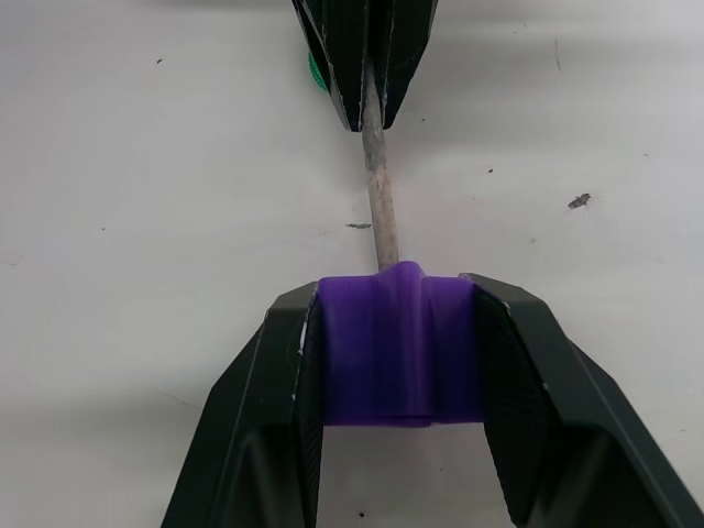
- Let me know the depth of the purple block. (in centimetres)
= 7.9
- The purple block: how wide, in centimetres?
= 2.8
